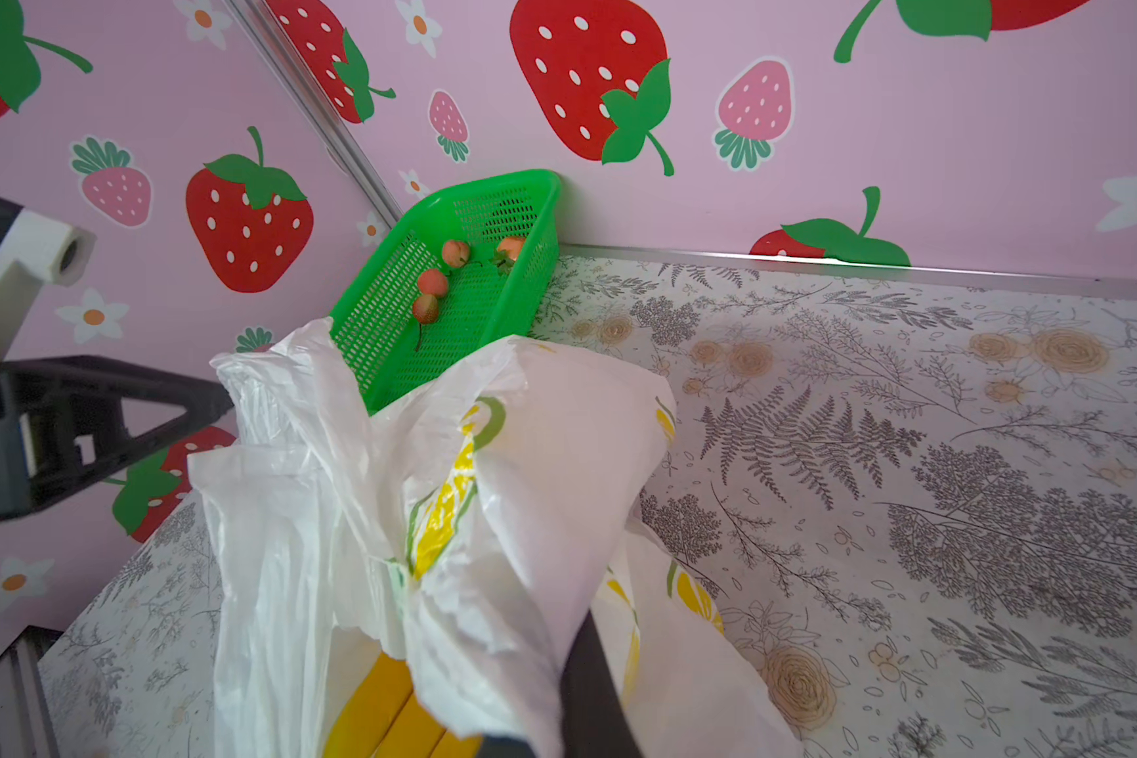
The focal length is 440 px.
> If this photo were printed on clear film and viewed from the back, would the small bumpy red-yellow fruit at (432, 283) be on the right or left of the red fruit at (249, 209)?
left
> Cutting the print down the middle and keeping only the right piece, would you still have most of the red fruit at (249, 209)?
no
